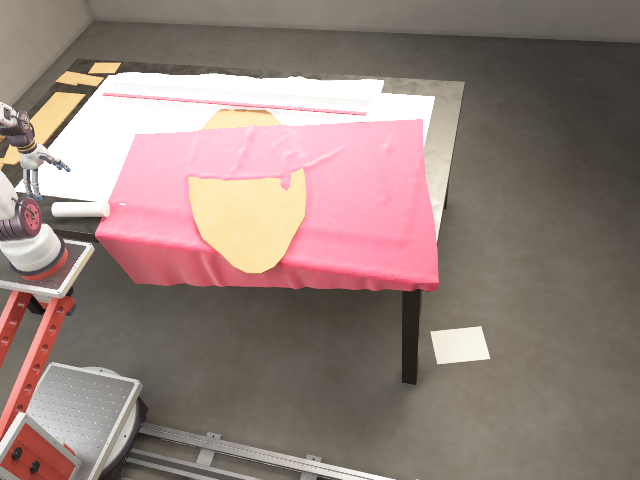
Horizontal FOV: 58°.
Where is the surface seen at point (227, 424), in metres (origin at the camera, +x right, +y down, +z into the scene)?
(-0.372, 0.742, 2.340)

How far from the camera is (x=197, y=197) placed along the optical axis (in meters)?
2.15

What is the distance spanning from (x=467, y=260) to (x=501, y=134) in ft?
3.14

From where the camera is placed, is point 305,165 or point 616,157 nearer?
point 305,165

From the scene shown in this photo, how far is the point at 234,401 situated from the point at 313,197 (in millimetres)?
935

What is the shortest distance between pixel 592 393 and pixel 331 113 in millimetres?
1521

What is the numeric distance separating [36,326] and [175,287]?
671mm

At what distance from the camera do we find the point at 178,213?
83.44 inches

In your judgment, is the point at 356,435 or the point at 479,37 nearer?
the point at 356,435

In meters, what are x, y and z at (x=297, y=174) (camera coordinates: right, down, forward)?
(-0.084, -0.245, 2.179)

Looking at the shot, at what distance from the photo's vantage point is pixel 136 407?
7.136 ft

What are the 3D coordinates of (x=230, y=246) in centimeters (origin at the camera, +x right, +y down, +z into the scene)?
(-30.4, 2.2, 197.6)

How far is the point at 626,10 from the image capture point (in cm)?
362.6

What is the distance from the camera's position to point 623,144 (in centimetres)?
315.8

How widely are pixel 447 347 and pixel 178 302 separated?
4.137 feet

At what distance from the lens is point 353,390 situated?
238.0cm

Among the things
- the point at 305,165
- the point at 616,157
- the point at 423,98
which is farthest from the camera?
the point at 616,157

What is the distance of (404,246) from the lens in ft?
6.28

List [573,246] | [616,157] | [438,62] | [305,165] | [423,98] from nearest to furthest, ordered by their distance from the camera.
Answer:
[305,165] → [423,98] → [573,246] → [616,157] → [438,62]

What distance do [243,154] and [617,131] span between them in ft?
7.18

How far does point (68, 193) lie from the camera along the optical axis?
2.25m

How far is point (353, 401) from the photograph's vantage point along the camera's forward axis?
7.706ft

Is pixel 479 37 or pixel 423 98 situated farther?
pixel 479 37
